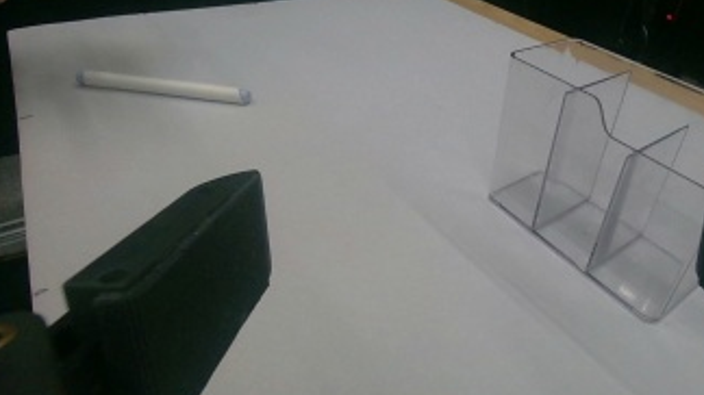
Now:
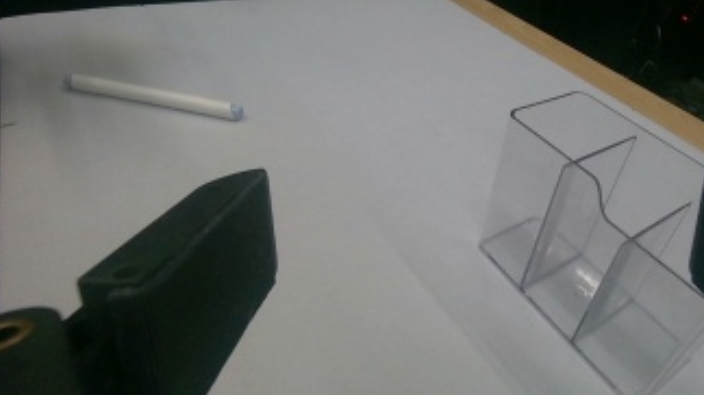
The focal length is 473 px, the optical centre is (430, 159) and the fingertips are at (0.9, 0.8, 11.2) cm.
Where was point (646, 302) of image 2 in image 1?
[654, 237]
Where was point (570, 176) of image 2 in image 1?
[572, 102]
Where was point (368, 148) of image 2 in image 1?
[372, 122]
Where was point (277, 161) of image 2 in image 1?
[285, 138]
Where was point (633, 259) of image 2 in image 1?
[639, 174]
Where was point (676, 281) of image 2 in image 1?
[688, 186]
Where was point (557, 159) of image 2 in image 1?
[559, 88]
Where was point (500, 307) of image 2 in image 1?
[515, 247]
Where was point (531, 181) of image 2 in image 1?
[531, 140]
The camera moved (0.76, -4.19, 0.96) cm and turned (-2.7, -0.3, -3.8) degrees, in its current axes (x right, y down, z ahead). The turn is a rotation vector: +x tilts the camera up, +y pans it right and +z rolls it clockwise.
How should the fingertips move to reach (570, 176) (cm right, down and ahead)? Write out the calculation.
Match in image 1: (572, 102)
Lens distortion: small
Without the rotation = (572, 102) rotated by (2.7, 0.3, 3.8) degrees = (580, 89)
Parallax in y = 89 - 176 = -87 px
Pixels from centre = 89 - 159 = -70 px
Depth = (focal length * move down - pixels from centre * move ahead) / parallax = (473 * (-4.19) - (-70) * 0.96) / (-87) = (-1981.87 - (-67.2)) / (-87) = -1914.67 / (-87) = 22.0 cm
Right of the camera = (x - centre x) * depth / focal length = (570 - 430) * 22.0 / 473 = 6.5 cm
Down from the camera = (y - centre y) * depth / focal length = (176 - 159) * 22.0 / 473 = 0.8 cm
Offset = (right, down, depth) - fingertips = (6.5, 0.8, 22.0) - (0.9, 0.8, 11.2) = (5.6, 0.0, 10.8) cm
Would the fingertips close on that exact spot? no
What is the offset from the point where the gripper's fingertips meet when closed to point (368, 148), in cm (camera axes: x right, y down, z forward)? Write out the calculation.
Match in image 1: (372, 122)
Lens distortion: small
Without the rotation = (372, 122) rotated by (2.7, 0.3, 3.8) degrees = (378, 96)
Parallax in y = 96 - 148 = -52 px
Pixels from centre = 96 - 159 = -63 px
Depth = (focal length * move down - pixels from centre * move ahead) / parallax = (473 * (-4.19) - (-63) * 0.96) / (-52) = (-1981.87 - (-60.48)) / (-52) = -1921.39 / (-52) = 36.9 cm
Right of the camera = (x - centre x) * depth / focal length = (368 - 430) * 36.9 / 473 = -4.8 cm
Down from the camera = (y - centre y) * depth / focal length = (148 - 159) * 36.9 / 473 = -0.9 cm
Offset = (right, down, depth) - fingertips = (-4.8, -0.9, 36.9) - (0.9, 0.8, 11.2) = (-5.7, -1.7, 25.7) cm
Would the fingertips close on that exact spot? no
